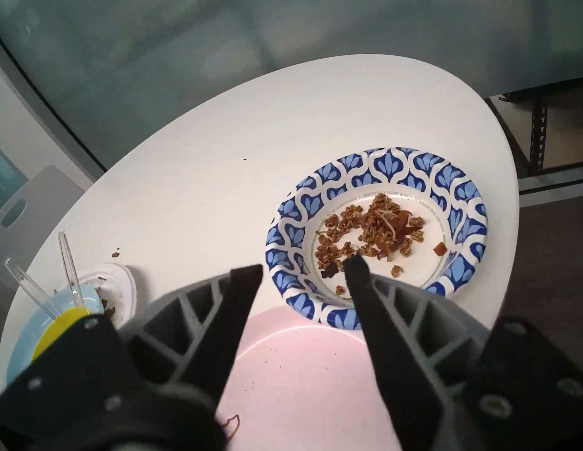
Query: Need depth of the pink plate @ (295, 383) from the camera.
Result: 22.7 cm.
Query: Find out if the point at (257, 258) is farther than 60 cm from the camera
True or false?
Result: False.
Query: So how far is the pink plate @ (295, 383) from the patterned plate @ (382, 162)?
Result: 20.8 cm.
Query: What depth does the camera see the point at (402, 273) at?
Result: 24.7 cm.
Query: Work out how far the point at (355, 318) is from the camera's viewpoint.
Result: 19.6 cm.
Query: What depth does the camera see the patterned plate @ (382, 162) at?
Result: 29.0 cm.
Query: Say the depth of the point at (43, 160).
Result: 123.5 cm.
